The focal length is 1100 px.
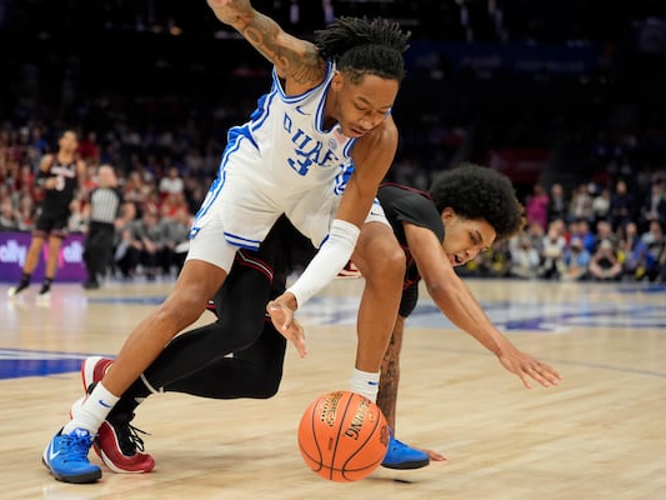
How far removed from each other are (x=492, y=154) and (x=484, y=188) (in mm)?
24157

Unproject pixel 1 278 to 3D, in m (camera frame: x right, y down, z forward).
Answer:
(-4.96, 0.42, 16.42)

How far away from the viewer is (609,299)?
14.5 meters

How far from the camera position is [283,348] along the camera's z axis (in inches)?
164

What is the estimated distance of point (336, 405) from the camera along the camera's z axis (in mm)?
3565

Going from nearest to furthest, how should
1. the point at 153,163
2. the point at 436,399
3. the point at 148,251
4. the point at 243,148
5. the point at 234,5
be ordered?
the point at 234,5 → the point at 243,148 → the point at 436,399 → the point at 148,251 → the point at 153,163

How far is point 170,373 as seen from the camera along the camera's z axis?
3.86m

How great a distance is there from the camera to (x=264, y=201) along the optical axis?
154 inches

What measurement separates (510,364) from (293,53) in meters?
1.22

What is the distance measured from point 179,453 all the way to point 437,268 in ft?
4.03

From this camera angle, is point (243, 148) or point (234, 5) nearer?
point (234, 5)

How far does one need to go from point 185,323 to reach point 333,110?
886 mm

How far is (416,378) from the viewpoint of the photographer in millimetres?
6429

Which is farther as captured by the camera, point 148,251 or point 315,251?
point 148,251

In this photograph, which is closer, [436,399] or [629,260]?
[436,399]

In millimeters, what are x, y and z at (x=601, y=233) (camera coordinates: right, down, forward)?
(4917, -309, 20191)

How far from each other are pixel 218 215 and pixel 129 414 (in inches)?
30.6

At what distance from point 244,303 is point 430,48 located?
25858 millimetres

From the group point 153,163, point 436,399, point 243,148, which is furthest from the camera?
point 153,163

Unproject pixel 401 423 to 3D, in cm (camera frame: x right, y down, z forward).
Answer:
(30, 76, 486)

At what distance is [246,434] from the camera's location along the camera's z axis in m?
4.53

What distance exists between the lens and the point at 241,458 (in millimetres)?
4039

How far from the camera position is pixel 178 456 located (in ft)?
13.3
